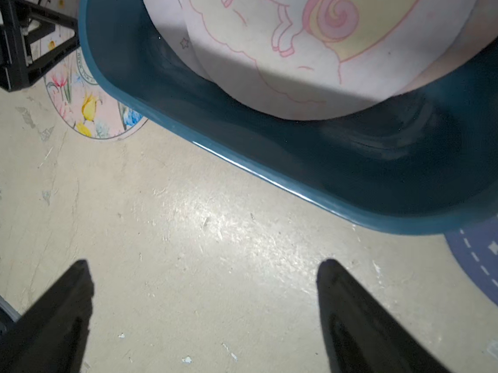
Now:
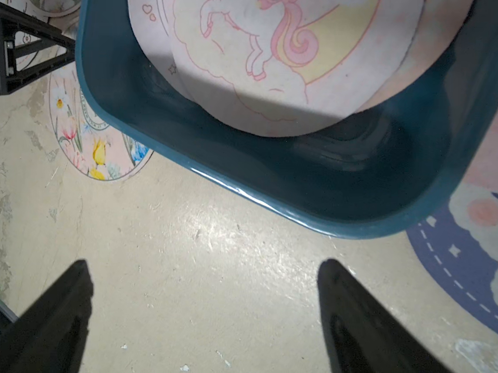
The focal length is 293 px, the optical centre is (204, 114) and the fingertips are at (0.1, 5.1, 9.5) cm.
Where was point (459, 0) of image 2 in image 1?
out of view
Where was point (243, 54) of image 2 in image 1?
[269, 27]
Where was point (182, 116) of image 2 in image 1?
[195, 94]
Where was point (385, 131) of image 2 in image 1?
[428, 116]
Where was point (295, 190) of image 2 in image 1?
[322, 178]
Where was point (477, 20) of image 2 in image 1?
out of view
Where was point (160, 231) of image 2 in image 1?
[164, 217]
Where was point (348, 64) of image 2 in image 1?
[391, 40]
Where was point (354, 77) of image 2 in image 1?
[398, 55]
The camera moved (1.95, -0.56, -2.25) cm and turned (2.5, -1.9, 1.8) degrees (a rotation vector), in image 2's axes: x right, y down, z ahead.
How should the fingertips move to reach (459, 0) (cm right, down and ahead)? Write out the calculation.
In image 1: out of view, so can't triangulate
Depth by eye: about 15.8 cm
Right of the camera: about 13.8 cm
Down from the camera: about -5.8 cm
Offset = (right, down, depth) - fingertips = (13.8, -5.8, 15.8) - (0.1, 5.1, 9.5) = (13.7, -10.9, 6.3) cm
If I closed now, would that point be between the fingertips? no
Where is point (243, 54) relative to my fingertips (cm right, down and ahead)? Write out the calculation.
In image 1: (269, 27)
Lens distortion: small
Corrected for the turn = (269, 27) rotated by (-2.5, 1.9, -1.8) degrees = (276, 38)
Disparity in x = 276 - 243 = 33 px
Pixels from centre = 276 - 204 = 72 px
Depth = (focal length * move right - pixels from centre * move ahead) / disparity = (293 * 1.95 - 72 * (-2.25)) / 33 = (571.35 - (-162)) / 33 = 733.35 / 33 = 22.2 cm
Right of the camera: about 2.9 cm
Down from the camera: about -4.2 cm
Offset = (right, down, depth) - fingertips = (2.9, -4.2, 22.2) - (0.1, 5.1, 9.5) = (2.8, -9.3, 12.7) cm
If I closed now, would that point be between the fingertips? no
